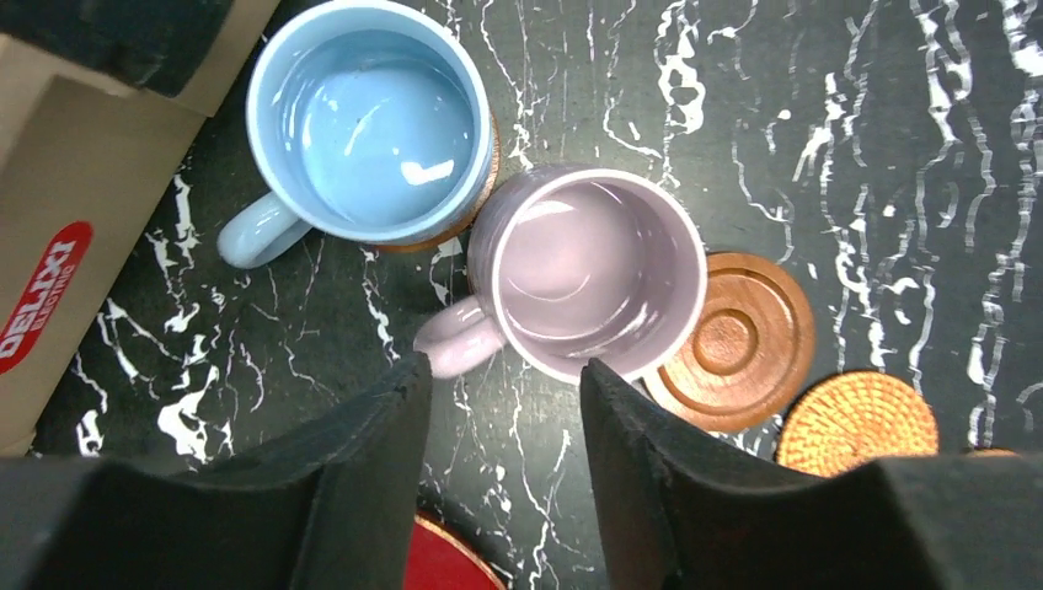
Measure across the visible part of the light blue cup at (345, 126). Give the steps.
Actual span ≈ 9.1 cm
Edge pixels: (248, 139), (489, 108)
Span in pixels = √((489 − 248)² + (139 − 108)²) = 243 px
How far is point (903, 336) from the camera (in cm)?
33.5
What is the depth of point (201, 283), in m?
0.297
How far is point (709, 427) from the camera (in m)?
0.323
